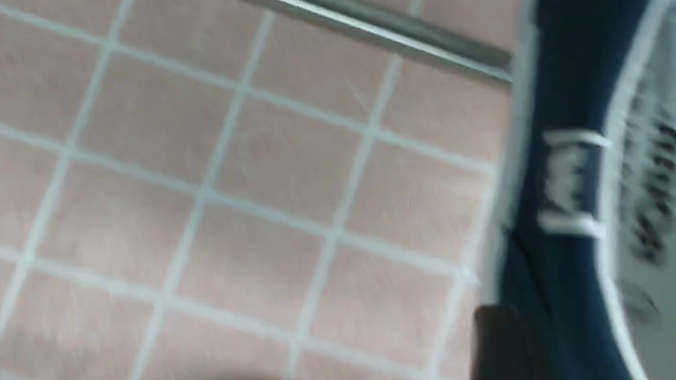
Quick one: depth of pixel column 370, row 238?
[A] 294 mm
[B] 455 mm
A
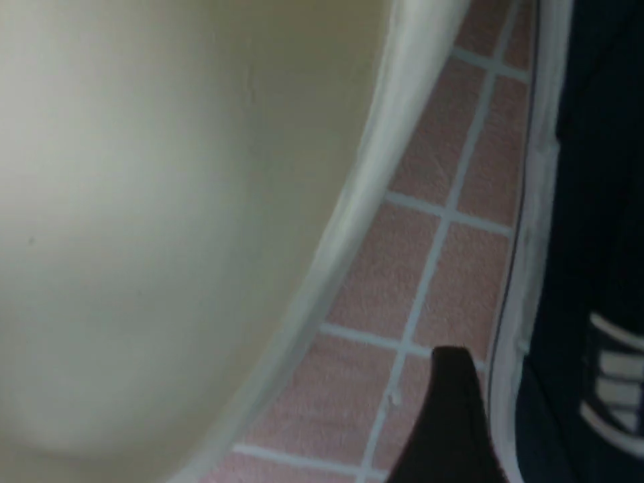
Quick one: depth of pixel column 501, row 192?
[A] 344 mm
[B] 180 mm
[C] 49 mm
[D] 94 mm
B
